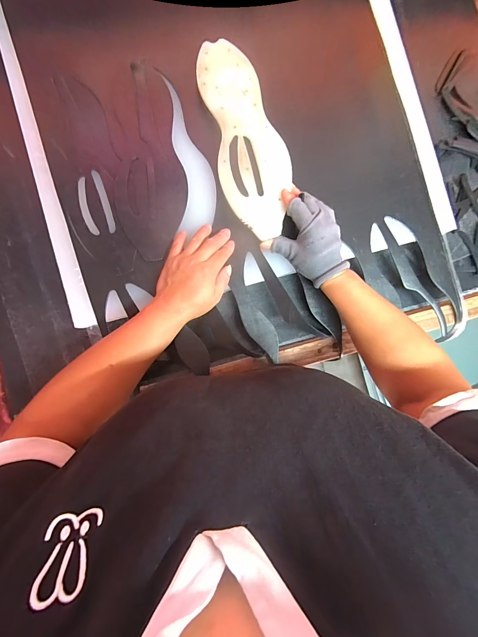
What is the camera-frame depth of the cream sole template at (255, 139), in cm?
40.7
